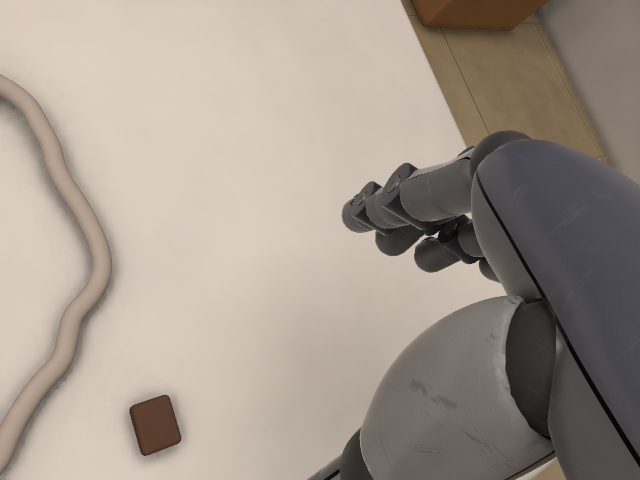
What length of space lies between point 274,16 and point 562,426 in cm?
51.5

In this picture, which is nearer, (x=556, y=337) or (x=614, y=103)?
(x=556, y=337)

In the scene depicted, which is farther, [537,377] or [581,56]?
[581,56]

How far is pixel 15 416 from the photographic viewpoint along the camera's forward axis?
310 millimetres

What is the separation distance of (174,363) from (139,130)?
168 millimetres

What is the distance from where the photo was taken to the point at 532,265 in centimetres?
10.1

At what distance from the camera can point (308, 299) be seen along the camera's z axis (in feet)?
1.47

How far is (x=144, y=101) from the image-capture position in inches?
17.07

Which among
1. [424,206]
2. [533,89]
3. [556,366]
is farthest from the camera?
[533,89]

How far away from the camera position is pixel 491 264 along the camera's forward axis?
11.9 cm

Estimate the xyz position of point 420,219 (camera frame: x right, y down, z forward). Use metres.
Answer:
(0.030, -0.006, 0.176)

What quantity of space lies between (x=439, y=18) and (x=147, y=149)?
1.70 meters

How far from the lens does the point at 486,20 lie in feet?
6.73

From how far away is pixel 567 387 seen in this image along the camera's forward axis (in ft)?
0.28

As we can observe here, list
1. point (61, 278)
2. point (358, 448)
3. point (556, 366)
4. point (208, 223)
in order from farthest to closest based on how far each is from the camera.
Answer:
1. point (208, 223)
2. point (61, 278)
3. point (358, 448)
4. point (556, 366)

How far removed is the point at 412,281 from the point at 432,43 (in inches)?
63.10

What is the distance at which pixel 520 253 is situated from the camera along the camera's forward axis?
0.10m

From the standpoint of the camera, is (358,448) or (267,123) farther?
(267,123)

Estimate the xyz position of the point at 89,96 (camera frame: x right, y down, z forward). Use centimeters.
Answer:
(-16.1, -10.0, 41.2)

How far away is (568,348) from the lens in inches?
3.40

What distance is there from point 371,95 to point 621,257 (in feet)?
1.64

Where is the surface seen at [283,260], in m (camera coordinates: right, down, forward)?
(-0.028, 0.016, 0.448)

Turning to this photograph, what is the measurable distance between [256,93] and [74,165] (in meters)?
0.17
